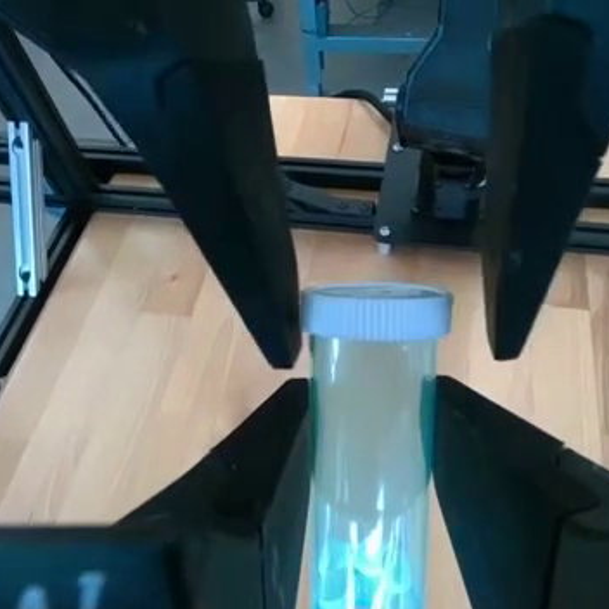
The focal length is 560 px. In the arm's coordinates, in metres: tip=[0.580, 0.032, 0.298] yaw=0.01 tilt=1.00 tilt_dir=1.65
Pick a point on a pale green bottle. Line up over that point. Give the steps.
Pale green bottle: pixel (374, 433)
Going straight down, the gripper lands at: (377, 401)
Offset right in the image ≈ -0.001 m
Offset up in the image ≈ -0.012 m
Image right, in the arm's axes = (cos(yaw), sin(yaw)) = (cos(0.01), sin(0.01)) = (1.000, 0.010)
Image up, in the arm's axes = (-sin(yaw), cos(yaw)) = (-0.010, 1.000)
Move = offset right × image right + offset up × image up = -0.001 × (1.000, 0.010) + (-0.012) × (-0.010, 1.000) = (-0.001, -0.012) m
Goal = tip + move = (0.580, 0.032) + (-0.001, -0.012) = (0.579, 0.020) m
Distance to move = √((-0.001)² + (-0.012)²) = 0.012 m
Lined up before moving (within 0.02 m)? 0.012 < 0.02, so yes
